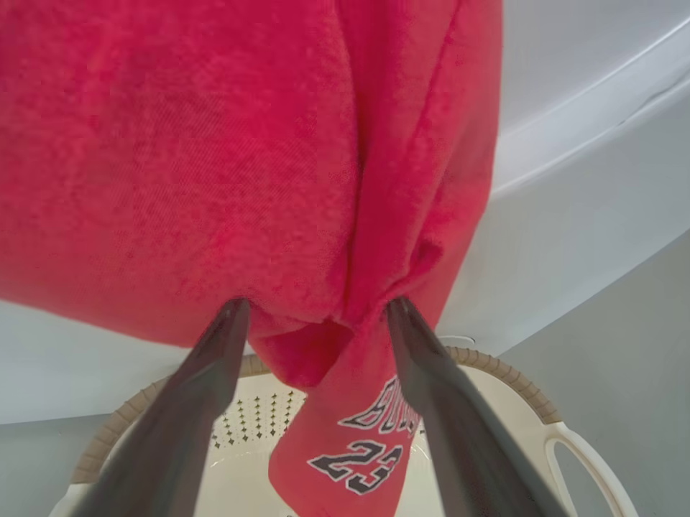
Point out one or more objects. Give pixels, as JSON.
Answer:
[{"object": "clothes", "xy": [145, 143]}]

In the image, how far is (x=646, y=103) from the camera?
0.129 m

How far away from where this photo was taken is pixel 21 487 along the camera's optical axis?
24.7 centimetres

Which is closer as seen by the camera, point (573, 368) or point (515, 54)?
point (515, 54)

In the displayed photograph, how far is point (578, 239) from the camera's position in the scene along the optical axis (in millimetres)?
207

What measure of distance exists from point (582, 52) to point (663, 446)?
0.533m

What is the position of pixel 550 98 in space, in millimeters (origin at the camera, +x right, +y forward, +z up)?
(68, 123, 54)

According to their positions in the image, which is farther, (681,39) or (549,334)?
(549,334)

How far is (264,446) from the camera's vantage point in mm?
299

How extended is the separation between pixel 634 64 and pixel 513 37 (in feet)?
0.130

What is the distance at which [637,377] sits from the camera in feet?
1.566

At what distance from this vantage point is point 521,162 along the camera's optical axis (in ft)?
0.465

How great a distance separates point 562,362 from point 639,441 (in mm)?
121

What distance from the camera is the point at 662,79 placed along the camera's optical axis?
12.1 centimetres

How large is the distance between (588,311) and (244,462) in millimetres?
506

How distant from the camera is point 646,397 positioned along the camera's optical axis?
46.2 centimetres

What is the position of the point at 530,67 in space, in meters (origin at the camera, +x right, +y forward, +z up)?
(0.060, 0.119, 0.062)

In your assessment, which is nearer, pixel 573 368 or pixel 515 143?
pixel 515 143
